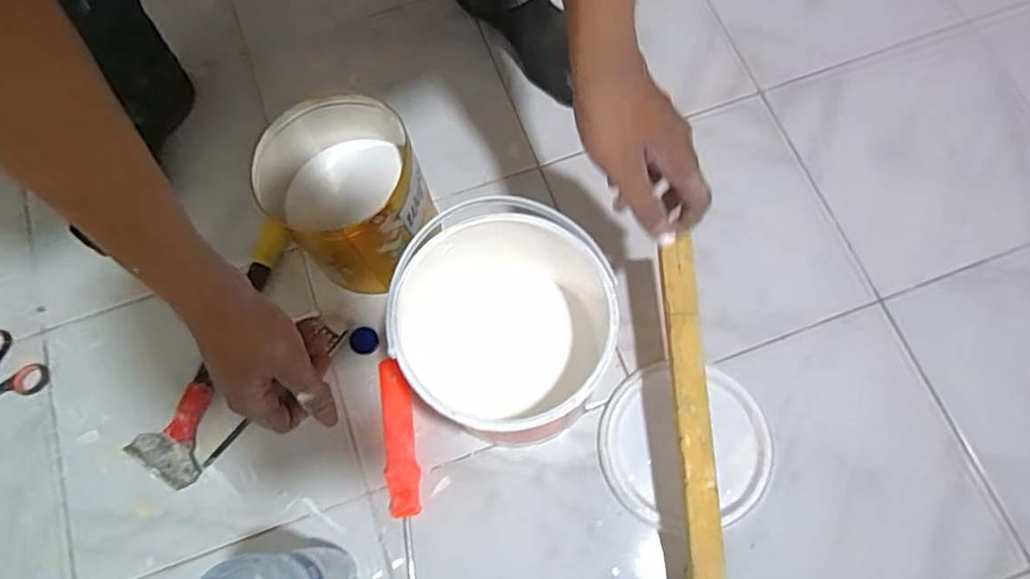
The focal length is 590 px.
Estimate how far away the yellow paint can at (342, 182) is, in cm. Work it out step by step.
Edges: (273, 120), (408, 244)
Real span ≈ 19.0 cm
Apparent span = √((408 − 273)² + (244 − 120)²) = 183 px
Distance from the camera = focal length × real span / apparent span = 590 × 19.0 / 183 = 61.3 cm
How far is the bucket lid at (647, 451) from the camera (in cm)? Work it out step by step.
Edges: (596, 446), (773, 446)
Real span ≈ 18.2 cm
Apparent span = 773 − 596 = 177 px
Distance from the camera = focal length × real span / apparent span = 590 × 18.2 / 177 = 60.7 cm
